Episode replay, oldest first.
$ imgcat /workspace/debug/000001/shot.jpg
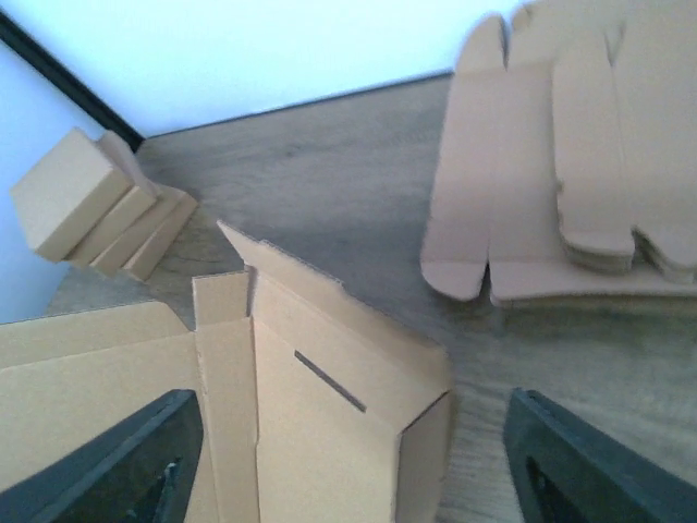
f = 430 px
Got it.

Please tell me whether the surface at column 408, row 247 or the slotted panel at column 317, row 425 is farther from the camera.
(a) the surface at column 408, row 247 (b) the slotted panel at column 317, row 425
a
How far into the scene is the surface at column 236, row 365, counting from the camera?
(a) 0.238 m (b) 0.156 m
a
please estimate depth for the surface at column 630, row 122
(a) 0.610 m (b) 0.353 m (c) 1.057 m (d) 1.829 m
b
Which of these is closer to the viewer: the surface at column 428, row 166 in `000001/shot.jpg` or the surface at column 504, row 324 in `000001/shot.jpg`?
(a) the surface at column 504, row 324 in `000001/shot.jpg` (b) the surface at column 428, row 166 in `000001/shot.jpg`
a
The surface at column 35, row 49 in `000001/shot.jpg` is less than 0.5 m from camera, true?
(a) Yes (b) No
b
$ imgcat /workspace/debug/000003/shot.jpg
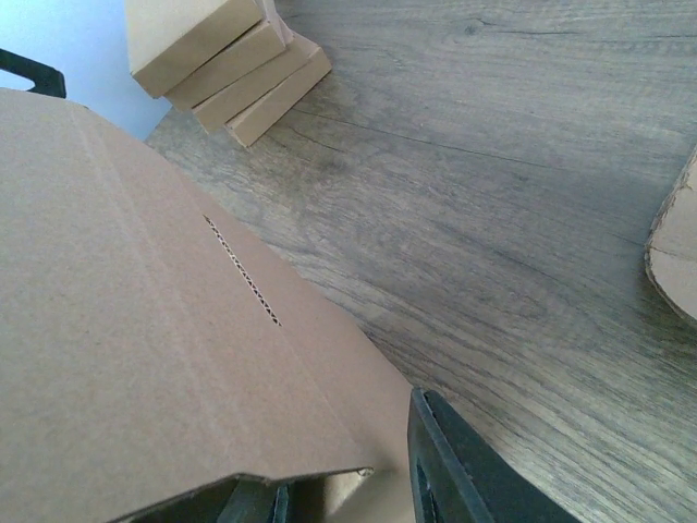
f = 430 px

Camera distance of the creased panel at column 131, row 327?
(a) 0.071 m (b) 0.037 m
a
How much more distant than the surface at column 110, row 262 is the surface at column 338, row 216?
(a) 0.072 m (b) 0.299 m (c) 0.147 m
b
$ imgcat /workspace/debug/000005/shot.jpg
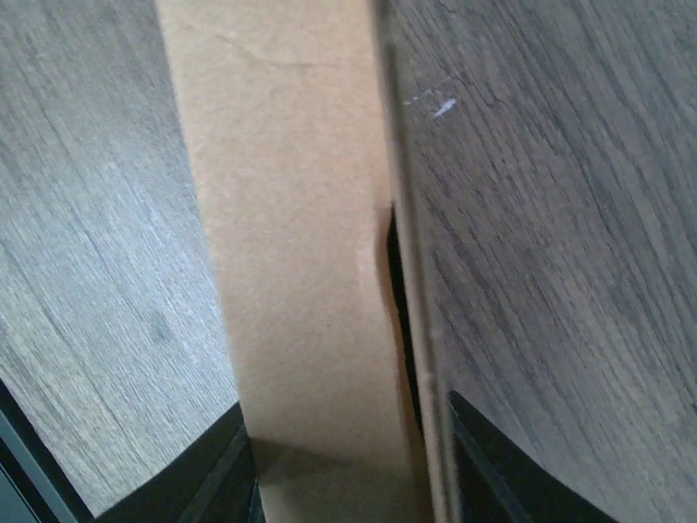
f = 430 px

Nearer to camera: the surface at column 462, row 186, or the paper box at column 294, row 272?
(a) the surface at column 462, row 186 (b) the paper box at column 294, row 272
b
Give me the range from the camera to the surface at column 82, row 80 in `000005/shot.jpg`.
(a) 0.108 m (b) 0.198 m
b
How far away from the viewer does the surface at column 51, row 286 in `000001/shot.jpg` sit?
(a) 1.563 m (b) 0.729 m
b
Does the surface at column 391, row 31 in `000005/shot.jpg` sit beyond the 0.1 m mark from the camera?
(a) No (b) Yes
b
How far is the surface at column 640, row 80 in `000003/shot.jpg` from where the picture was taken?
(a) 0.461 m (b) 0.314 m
b
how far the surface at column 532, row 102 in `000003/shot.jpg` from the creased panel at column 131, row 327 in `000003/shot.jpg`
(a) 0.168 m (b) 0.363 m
b
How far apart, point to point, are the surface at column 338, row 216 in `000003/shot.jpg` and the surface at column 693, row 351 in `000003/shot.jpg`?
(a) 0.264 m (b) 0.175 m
a
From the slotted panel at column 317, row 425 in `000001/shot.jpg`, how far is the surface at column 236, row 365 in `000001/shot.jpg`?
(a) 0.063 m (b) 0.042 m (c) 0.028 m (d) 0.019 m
a
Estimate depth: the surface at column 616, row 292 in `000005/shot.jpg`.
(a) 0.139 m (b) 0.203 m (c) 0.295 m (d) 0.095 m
b
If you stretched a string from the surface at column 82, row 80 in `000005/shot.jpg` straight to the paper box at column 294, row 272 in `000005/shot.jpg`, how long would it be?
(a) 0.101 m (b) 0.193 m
b
